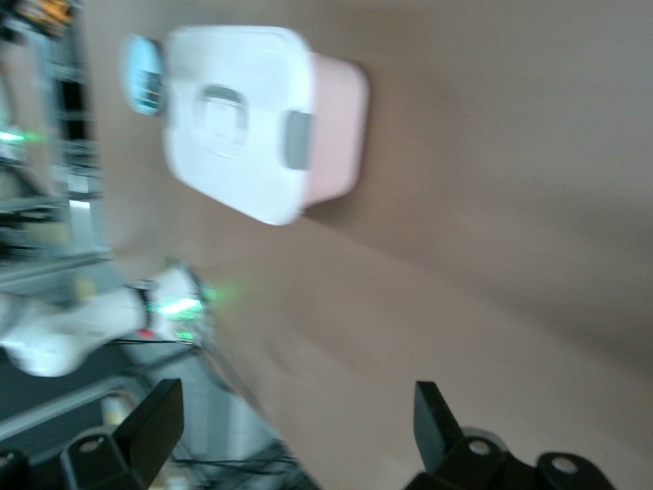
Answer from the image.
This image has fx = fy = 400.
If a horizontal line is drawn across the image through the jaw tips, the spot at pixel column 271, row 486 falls below it.
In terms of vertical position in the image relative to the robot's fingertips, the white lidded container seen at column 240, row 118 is further up.
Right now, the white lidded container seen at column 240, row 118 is 44.4 centimeters from the gripper tips.
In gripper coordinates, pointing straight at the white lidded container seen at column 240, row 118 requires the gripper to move up.
